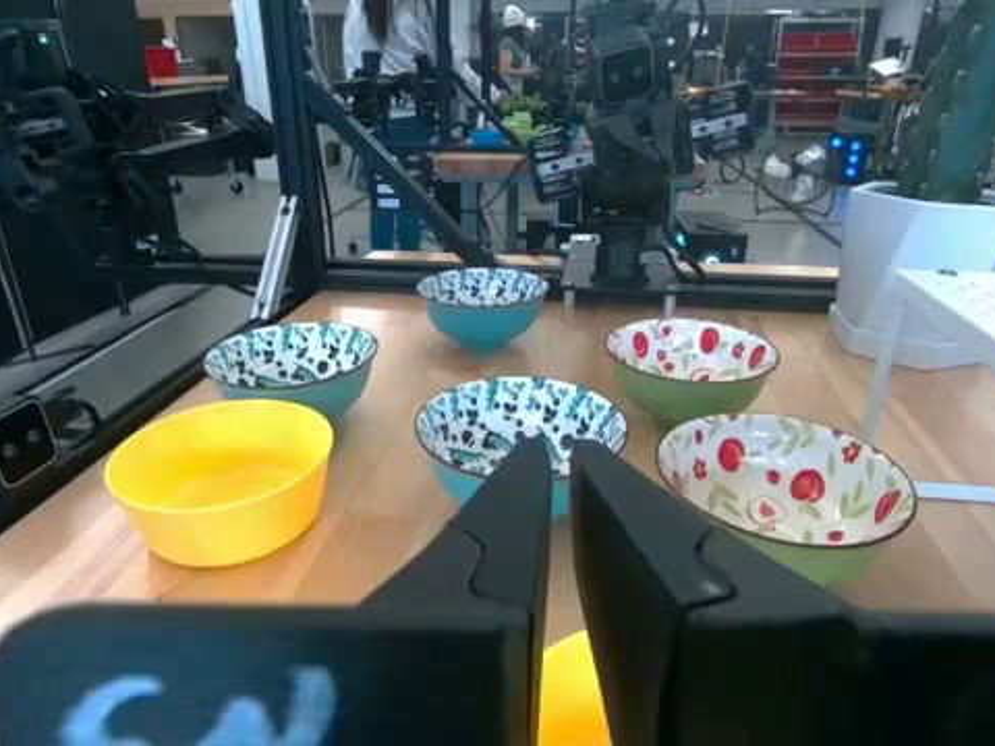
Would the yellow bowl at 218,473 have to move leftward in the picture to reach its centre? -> no
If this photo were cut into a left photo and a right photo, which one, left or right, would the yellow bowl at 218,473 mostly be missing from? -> right
